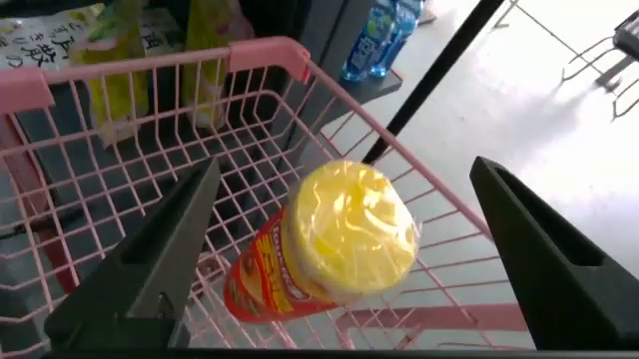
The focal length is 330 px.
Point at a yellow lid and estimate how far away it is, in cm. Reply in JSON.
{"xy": [355, 235], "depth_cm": 15.6}
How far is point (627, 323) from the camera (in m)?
0.061
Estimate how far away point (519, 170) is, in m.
1.783
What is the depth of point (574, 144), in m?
2.074
